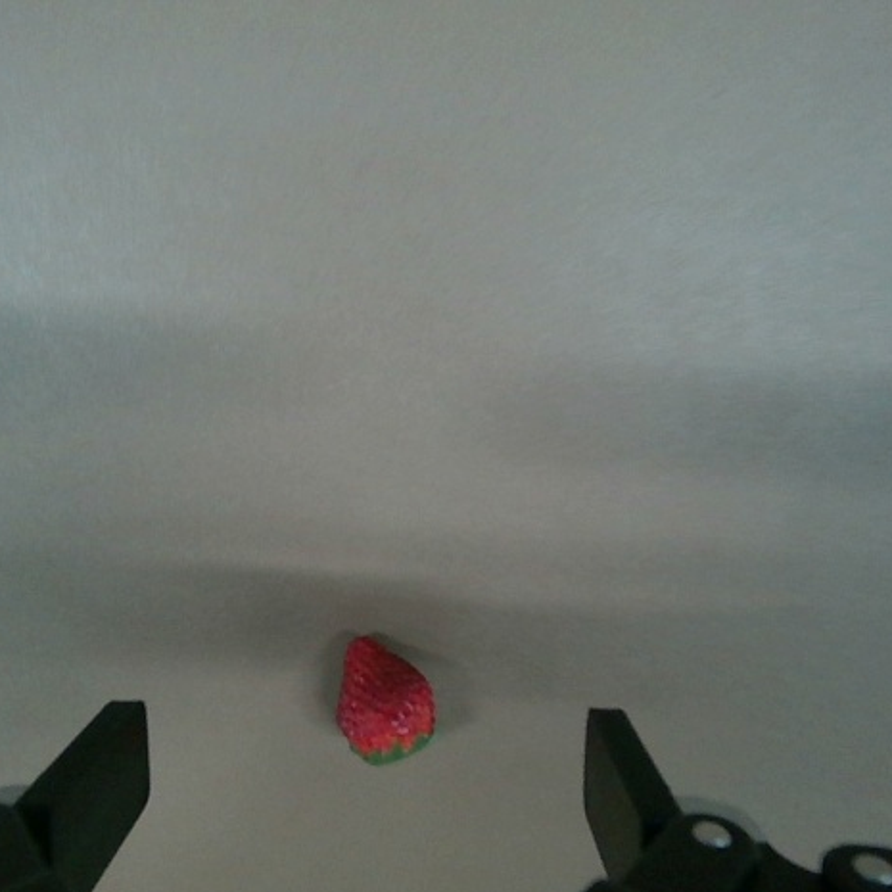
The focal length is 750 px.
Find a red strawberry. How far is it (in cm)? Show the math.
Location: (384, 710)
Edge pixels: (386, 649), (386, 762)
Size in pixels = 762 - 649 = 113 px
Real size ≈ 3.3 cm
Depth = focal length · real size / size in pixels = 750 · 3.3 / 113 = 21.9 cm
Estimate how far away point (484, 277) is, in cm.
21.8
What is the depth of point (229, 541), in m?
0.234
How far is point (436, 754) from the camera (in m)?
0.249
